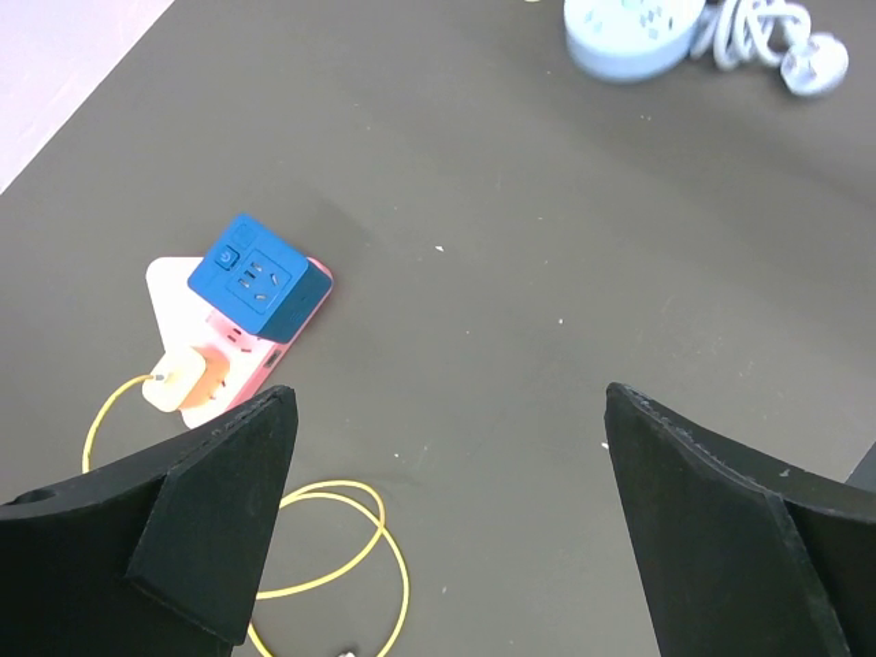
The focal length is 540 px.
Which direction, right or left, would a camera pan that heads toward the yellow plug at (186,375)? -> Left
If you cut the picture in two and binned the half without the pink power strip at (189,322), which half, left or right, did you bin? -> Right
